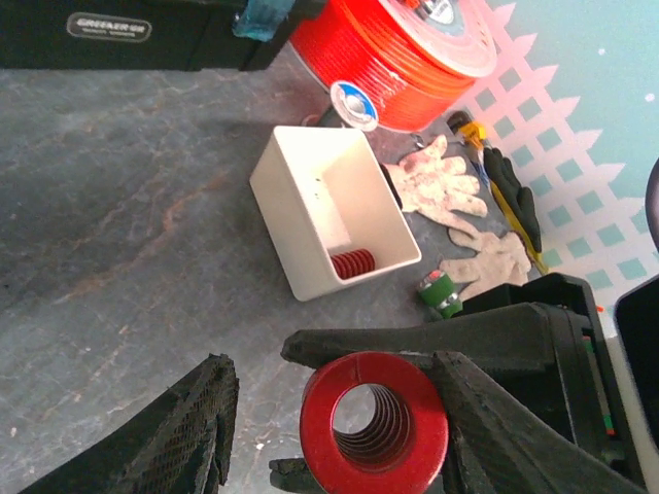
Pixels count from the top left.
the surface at <284, 193> distance from viewpoint ... 13.3 in
the surface at <431, 139> distance from viewpoint ... 24.7 in
the surface at <583, 82> distance from viewpoint ... 24.0 in
the surface at <347, 214> distance from viewpoint ... 16.7 in
the surface at <313, 241> distance from viewpoint ... 12.7 in
